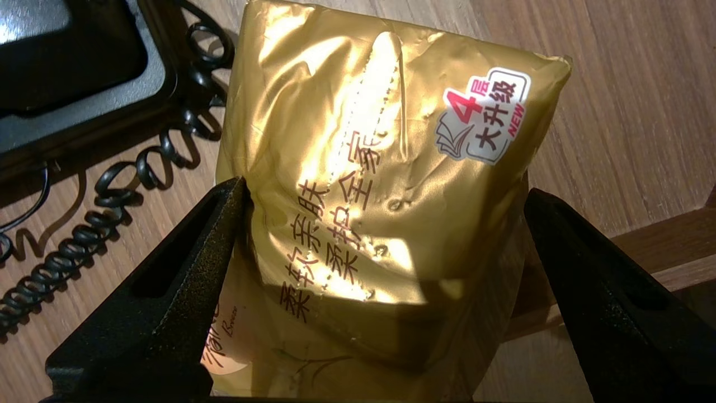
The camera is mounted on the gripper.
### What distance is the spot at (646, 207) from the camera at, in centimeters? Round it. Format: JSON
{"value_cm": 22}

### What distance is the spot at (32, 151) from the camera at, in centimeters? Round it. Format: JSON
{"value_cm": 15}

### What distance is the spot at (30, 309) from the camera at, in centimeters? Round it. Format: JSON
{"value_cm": 20}

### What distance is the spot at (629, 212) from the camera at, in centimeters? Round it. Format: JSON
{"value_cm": 22}

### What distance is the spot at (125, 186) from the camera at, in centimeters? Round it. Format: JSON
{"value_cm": 18}

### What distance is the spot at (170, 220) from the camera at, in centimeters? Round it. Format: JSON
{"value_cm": 19}

